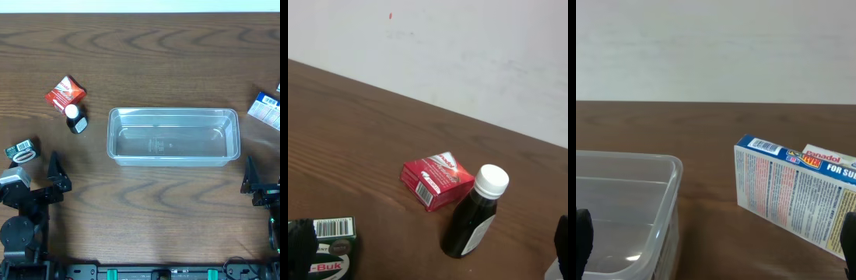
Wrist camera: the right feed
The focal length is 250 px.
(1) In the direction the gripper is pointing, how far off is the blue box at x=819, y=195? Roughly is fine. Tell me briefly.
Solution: 12 centimeters ahead.
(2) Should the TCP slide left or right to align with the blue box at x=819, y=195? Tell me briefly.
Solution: Right, I think.
